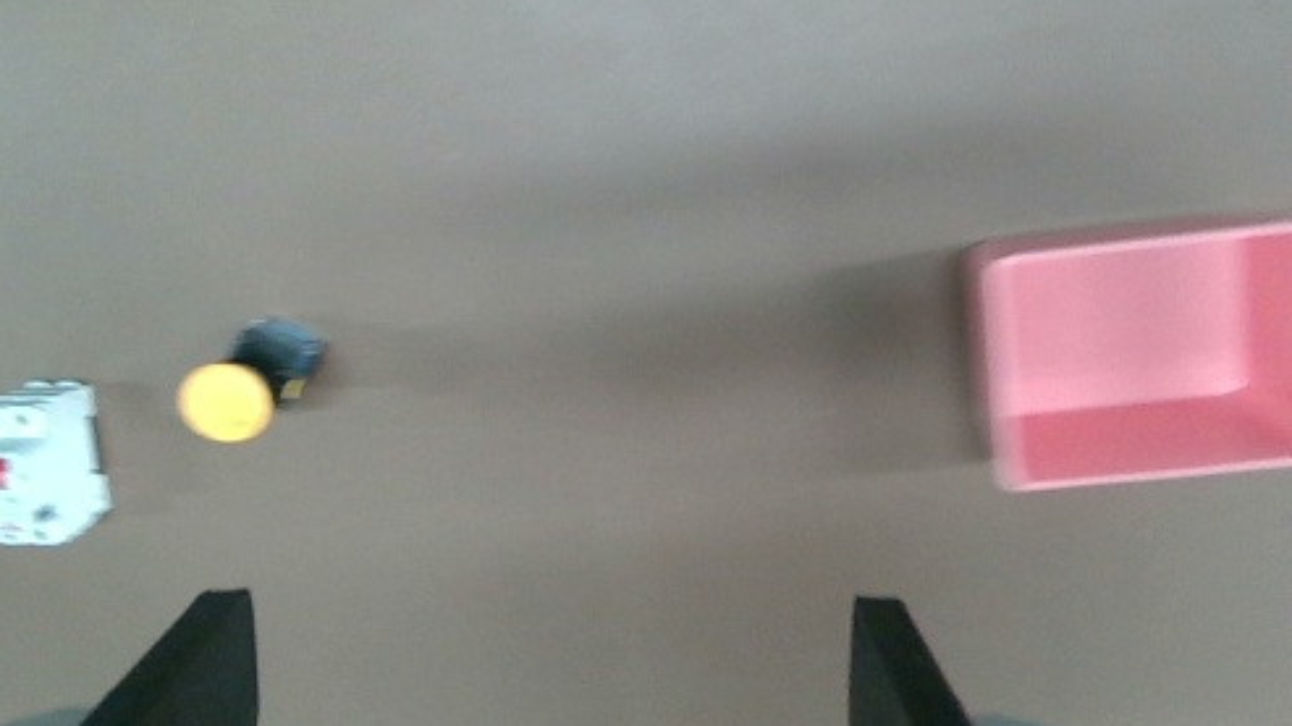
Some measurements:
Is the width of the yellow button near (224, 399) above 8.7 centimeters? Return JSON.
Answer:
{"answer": false}
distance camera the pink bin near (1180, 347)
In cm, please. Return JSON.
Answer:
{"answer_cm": 50.5}
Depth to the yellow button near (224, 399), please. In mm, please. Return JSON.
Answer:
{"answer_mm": 470}
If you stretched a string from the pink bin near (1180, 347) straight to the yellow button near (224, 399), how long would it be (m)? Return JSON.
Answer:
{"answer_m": 0.466}
